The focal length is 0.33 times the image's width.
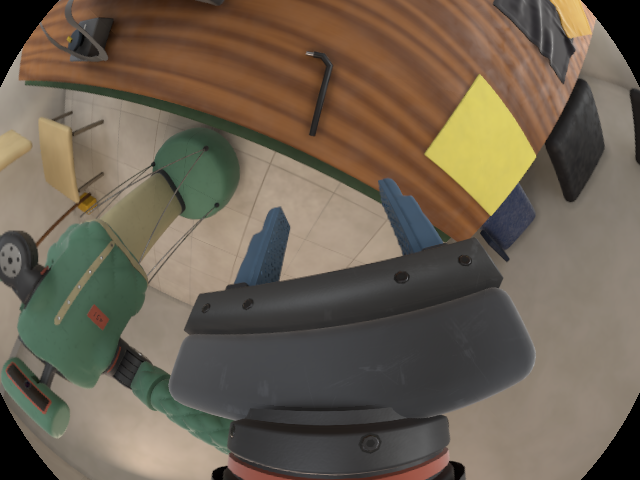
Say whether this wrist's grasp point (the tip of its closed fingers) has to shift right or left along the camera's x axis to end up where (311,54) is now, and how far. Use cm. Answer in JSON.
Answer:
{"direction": "left", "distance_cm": 2.2}

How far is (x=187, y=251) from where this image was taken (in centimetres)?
156.0

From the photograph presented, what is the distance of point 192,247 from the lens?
5.018 feet

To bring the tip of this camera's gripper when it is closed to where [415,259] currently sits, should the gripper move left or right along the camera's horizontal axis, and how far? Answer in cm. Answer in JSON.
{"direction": "right", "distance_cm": 2.1}

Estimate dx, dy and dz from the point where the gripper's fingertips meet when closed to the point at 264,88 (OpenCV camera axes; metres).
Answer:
(-0.104, -0.235, 0.145)

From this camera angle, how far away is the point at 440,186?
40.2 centimetres

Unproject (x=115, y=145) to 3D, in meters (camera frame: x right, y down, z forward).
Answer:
(-1.496, -0.691, 0.936)

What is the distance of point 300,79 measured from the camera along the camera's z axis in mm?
287

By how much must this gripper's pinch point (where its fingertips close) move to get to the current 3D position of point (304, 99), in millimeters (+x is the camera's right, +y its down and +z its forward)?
(-35, -215, 160)

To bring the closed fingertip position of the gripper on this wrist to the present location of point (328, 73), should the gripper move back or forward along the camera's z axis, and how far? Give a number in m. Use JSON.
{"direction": "forward", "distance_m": 0.121}

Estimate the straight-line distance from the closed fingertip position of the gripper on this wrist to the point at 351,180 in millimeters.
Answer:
321

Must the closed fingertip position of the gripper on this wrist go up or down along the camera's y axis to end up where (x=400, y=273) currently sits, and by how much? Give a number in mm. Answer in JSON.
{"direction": "down", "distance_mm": 35}

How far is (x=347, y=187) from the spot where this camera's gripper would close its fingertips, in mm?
1100

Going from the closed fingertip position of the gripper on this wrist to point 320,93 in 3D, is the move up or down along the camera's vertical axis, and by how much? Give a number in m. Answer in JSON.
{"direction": "up", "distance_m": 0.216}

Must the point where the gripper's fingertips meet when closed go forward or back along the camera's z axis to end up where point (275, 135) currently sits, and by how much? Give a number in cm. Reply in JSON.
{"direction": "forward", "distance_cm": 20.2}

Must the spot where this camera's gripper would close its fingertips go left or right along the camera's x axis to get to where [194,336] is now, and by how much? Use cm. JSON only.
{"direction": "left", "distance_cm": 5.4}

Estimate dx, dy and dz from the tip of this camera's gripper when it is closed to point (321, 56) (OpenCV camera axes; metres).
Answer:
(-0.006, -0.267, 0.102)

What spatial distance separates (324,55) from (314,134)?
14.3 centimetres
